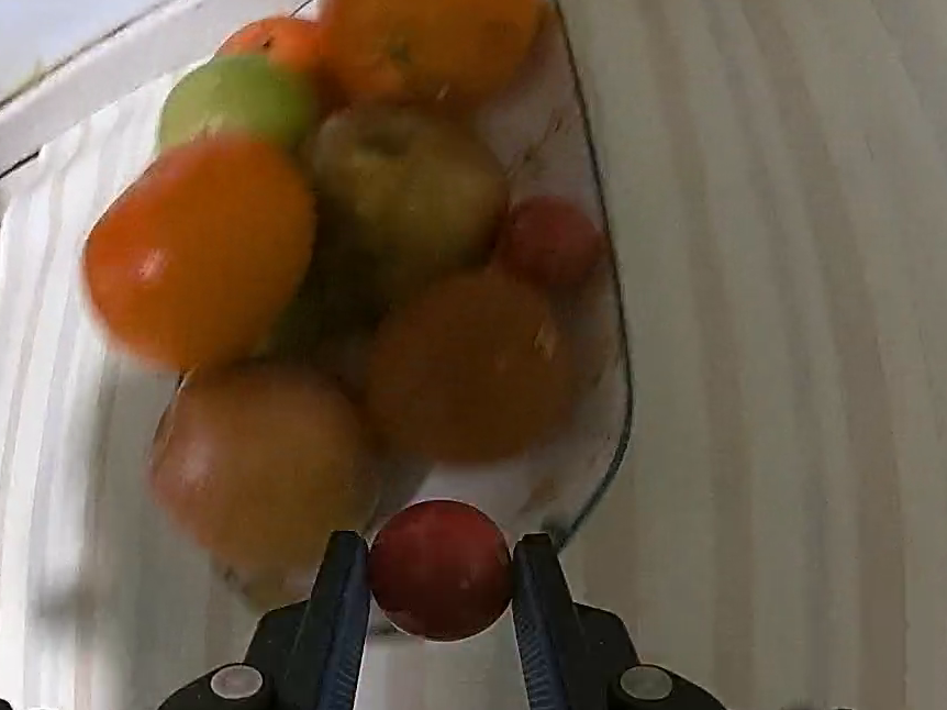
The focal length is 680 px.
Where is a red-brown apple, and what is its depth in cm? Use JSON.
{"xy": [263, 475], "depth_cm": 16.4}
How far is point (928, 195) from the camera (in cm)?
17.5
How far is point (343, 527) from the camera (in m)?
0.174
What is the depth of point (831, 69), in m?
0.200
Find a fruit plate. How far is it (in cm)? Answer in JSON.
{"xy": [603, 337], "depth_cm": 17.6}
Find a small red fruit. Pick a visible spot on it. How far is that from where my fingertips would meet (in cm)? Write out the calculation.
Where the fingertips would meet: pixel (443, 566), depth ≈ 12.9 cm
Small red fruit: pixel (441, 585), depth ≈ 11.6 cm
Forward = object depth − fingertip depth = 11.6 − 12.9 = -1.3 cm
Right of the fingertips ≈ 0.0 cm
Down from the fingertips ≈ 0.0 cm
Straight-line distance = √(forward² + right² + down²) = √((-1.3)² + 0.0² + 0.0²) = 1.3 cm
